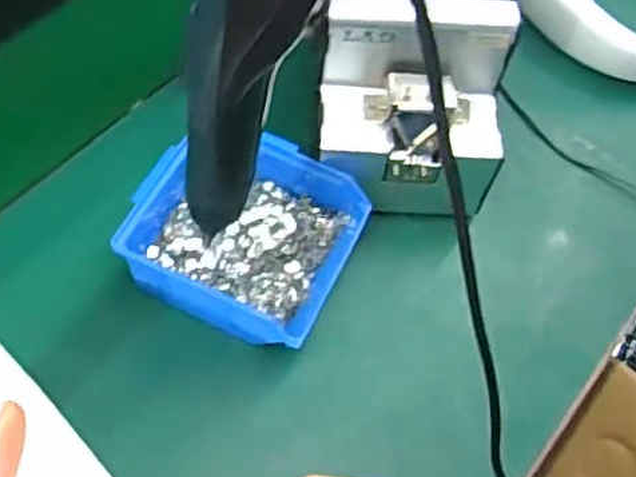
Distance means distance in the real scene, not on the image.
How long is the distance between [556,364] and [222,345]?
0.228 meters

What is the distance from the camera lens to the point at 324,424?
1.709 feet

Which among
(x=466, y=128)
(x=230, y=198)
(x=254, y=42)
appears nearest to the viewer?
(x=254, y=42)

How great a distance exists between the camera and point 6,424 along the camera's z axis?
27.4 centimetres

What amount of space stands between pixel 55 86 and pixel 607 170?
0.467 metres

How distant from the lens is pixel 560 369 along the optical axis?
0.530m

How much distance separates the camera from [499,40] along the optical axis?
505 mm

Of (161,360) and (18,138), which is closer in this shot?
(161,360)

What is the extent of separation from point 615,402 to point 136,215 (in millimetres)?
824

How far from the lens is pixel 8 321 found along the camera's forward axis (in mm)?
547

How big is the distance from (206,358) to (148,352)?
0.140 ft

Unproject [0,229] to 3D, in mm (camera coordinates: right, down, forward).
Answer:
(-232, -7, 562)

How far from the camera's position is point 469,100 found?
0.541 meters

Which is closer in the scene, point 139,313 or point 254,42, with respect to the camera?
point 254,42

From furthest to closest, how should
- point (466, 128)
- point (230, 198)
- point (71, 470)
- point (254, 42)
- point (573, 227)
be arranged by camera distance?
1. point (573, 227)
2. point (466, 128)
3. point (230, 198)
4. point (71, 470)
5. point (254, 42)

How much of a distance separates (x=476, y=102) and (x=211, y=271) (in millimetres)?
220

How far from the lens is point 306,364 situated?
534 millimetres

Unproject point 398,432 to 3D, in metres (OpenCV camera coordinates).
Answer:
(0.052, 0.125, 0.515)

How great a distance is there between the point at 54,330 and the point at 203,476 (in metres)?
0.147

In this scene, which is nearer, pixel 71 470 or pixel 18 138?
pixel 71 470

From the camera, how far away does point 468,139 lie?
529mm

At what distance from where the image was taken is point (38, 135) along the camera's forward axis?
0.645 m

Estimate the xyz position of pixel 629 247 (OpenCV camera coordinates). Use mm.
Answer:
(237, 6, 596)
